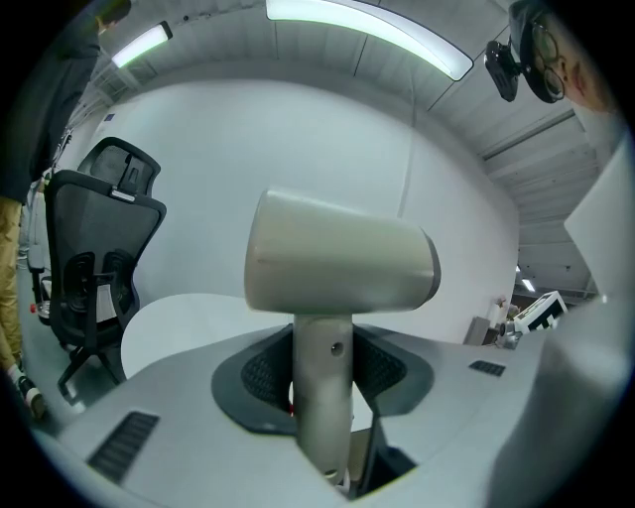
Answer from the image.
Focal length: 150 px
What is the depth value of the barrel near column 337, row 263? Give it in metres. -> Approximately 0.070 metres.
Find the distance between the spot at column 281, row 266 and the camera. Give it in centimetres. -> Looks like 6.4 centimetres.
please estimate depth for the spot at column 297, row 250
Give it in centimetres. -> It's roughly 6.5 centimetres from the lens.
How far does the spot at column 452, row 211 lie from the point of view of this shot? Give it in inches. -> Looks like 31.9 inches.
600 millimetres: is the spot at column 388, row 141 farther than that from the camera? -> Yes
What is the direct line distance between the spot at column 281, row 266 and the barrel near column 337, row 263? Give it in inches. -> Just about 1.0 inches.
